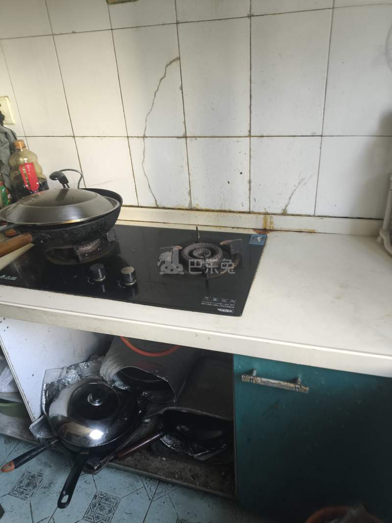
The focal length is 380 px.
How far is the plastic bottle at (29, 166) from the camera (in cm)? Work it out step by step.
Endpoints: (15, 140), (34, 192)
Actual span ≈ 19.6 cm
Span in the image = √((34 − 15)² + (192 − 140)²) = 55 px
Depth = focal length × actual span ÷ span in the image = 380 × 19.6 ÷ 55 = 135.4 cm
